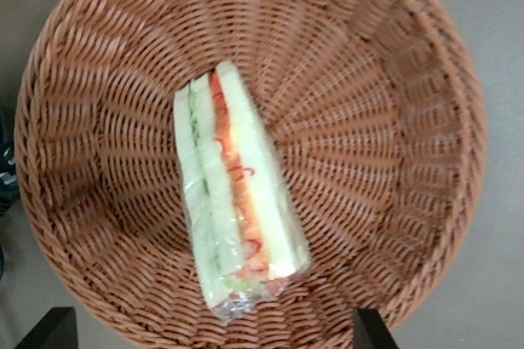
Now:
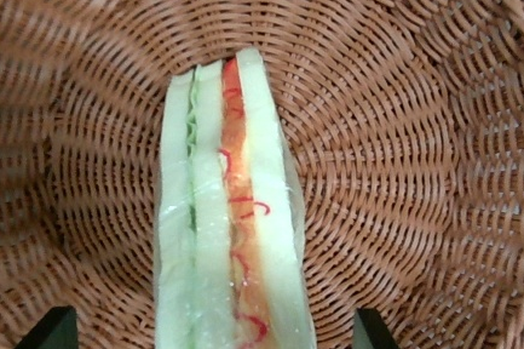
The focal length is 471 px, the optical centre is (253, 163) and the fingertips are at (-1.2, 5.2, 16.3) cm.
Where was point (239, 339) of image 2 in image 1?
[245, 254]
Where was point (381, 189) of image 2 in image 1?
[343, 142]
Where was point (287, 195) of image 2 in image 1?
[264, 160]
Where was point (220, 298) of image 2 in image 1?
[230, 232]
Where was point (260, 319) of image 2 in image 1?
[256, 239]
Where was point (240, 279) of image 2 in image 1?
[241, 219]
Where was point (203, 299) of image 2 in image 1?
[219, 234]
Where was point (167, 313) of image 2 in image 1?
[199, 247]
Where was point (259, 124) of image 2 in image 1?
[239, 115]
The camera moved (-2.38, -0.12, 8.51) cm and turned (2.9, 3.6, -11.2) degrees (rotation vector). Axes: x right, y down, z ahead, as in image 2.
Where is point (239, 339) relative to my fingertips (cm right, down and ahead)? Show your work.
Same point in image 1: (245, 254)
Lens distortion: small
Without the rotation = (245, 254) rotated by (-2.9, -3.6, 11.2) degrees = (195, 273)
Disparity in y = 273 − 339 = -66 px
Pixels from centre = 273 − 163 = 110 px
Depth = (focal length × move down − pixels from centre × move ahead) / disparity = (471 × (-0.12) − 110 × 8.51) / (-66) = (-56.52 − 936.1) / (-66) = -992.62 / (-66) = 15.0 cm
Right of the camera = (x − centre x) × depth / focal length = (239 − 253) × 15.0 / 471 = -0.4 cm
Down from the camera = (y − centre y) × depth / focal length = (339 − 163) × 15.0 / 471 = 5.6 cm
From the fingertips = (right, down, depth) − fingertips = (-0.4, 5.6, 15.0) − (-1.2, 5.2, 16.3) = (0.8, 0.4, -1.3) cm
Would closing now pinch that exact spot? yes
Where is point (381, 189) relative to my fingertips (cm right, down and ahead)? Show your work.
Same point in image 1: (343, 142)
Lens distortion: small
Without the rotation = (343, 142) rotated by (-2.9, -3.6, 11.2) degrees = (313, 181)
Disparity in x = 313 − 381 = -68 px
Pixels from centre = 313 − 253 = 60 px
Depth = (focal length × move right − pixels from centre × move ahead) / disparity = (471 × (-2.38) − 60 × 8.51) / (-68) = (-1120.98 − 510.6) / (-68) = -1631.58 / (-68) = 24.0 cm
Right of the camera = (x − centre x) × depth / focal length = (381 − 253) × 24.0 / 471 = 6.5 cm
Down from the camera = (y − centre y) × depth / focal length = (189 − 163) × 24.0 / 471 = 1.3 cm
From the fingertips = (right, down, depth) − fingertips = (6.5, 1.3, 24.0) − (-1.2, 5.2, 16.3) = (7.7, -3.9, 7.7) cm
Would closing now pinch that exact spot? no
